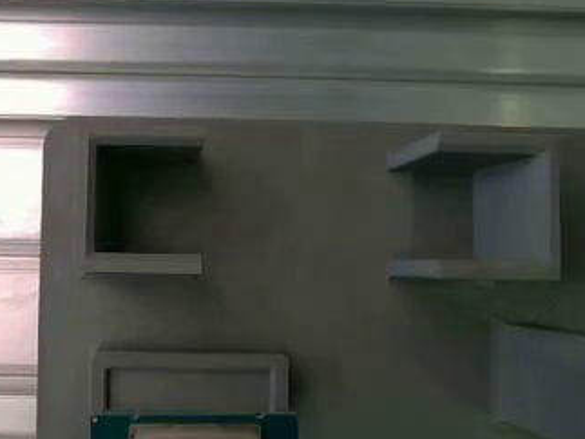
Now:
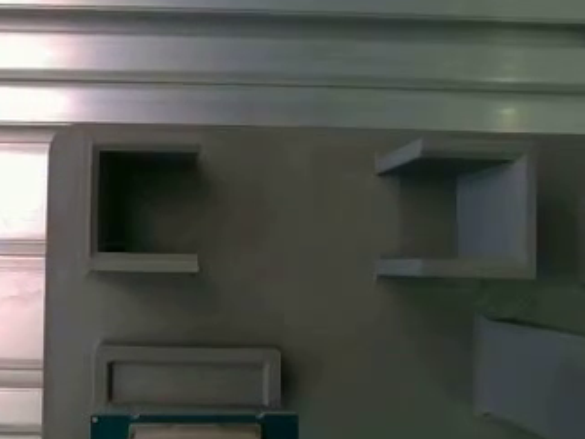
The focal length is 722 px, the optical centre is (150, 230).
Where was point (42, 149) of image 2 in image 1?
[37, 144]
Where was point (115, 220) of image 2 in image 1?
[113, 219]
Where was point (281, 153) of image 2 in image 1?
[288, 148]
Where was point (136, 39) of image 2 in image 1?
[136, 28]
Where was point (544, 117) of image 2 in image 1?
[563, 110]
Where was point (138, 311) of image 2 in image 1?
[137, 314]
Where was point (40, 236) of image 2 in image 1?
[35, 236]
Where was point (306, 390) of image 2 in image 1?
[315, 398]
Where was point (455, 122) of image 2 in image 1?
[470, 116]
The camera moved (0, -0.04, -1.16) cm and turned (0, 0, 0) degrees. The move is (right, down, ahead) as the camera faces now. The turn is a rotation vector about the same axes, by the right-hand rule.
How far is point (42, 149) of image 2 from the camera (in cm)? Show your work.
Same point in image 1: (37, 144)
Lens distortion: small
Without the rotation = (37, 144) rotated by (0, 0, 0) degrees = (37, 144)
Parallax in x = 37 - 42 = -5 px, too small to triangulate
Depth by eye ≈ 24.5 cm
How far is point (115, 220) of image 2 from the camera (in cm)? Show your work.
Same point in image 1: (113, 219)
Lens distortion: small
Without the rotation = (113, 219) rotated by (0, 0, 0) degrees = (113, 219)
Parallax in x = 113 - 115 = -2 px, too small to triangulate
Depth by eye ≈ 23.4 cm
